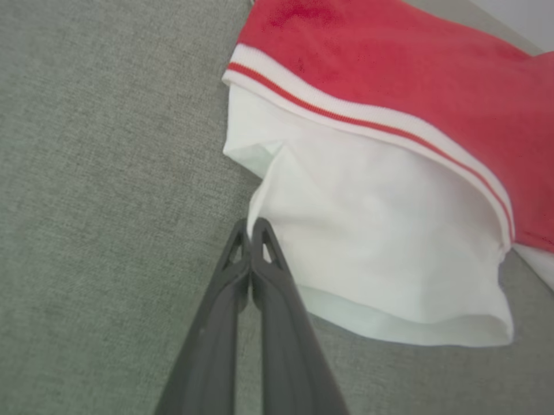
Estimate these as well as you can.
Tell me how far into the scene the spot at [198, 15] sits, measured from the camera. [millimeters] approximately 143 millimeters
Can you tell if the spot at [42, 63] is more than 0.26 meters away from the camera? no
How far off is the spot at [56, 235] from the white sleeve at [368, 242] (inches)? approximately 5.2 inches
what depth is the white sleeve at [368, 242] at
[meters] approximately 0.131 meters
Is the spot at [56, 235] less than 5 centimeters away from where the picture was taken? no
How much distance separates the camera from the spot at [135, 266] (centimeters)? approximately 10.6 centimeters
